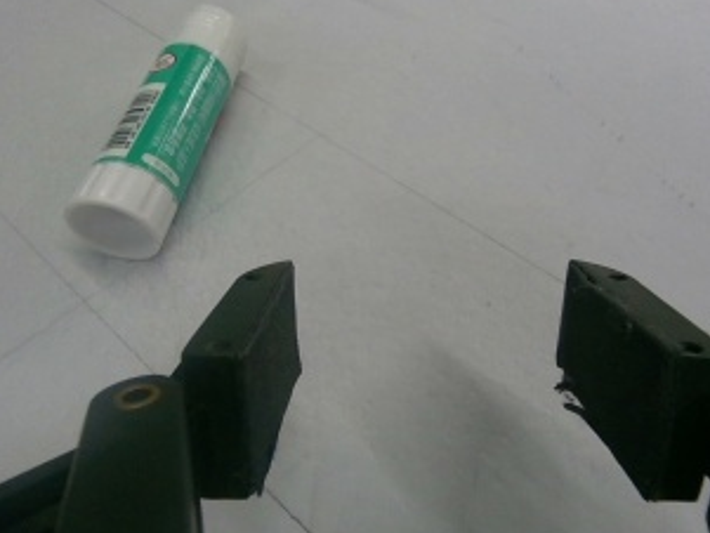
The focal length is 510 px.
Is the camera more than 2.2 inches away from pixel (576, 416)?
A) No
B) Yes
B
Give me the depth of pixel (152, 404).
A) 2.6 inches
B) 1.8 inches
A
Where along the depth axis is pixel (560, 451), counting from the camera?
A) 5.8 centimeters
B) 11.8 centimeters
B
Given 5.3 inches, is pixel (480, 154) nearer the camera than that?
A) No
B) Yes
A
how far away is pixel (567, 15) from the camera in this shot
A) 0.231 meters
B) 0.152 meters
A
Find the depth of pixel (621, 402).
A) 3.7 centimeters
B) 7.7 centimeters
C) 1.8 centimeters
B
